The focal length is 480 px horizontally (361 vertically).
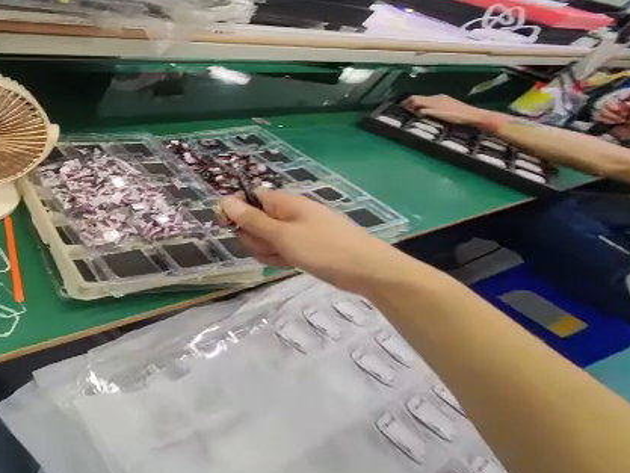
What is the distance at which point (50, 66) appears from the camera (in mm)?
1014

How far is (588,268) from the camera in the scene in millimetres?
1781

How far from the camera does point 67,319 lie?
1.407 ft

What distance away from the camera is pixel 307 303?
655mm

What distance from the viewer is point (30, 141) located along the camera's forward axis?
0.40 m

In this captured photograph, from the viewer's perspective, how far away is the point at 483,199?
3.862 feet

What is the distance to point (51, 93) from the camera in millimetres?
1053

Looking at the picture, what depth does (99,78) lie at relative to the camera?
1140mm

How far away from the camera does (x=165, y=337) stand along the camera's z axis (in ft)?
1.67

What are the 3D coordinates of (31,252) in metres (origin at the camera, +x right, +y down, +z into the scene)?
(-0.259, 0.037, 0.458)
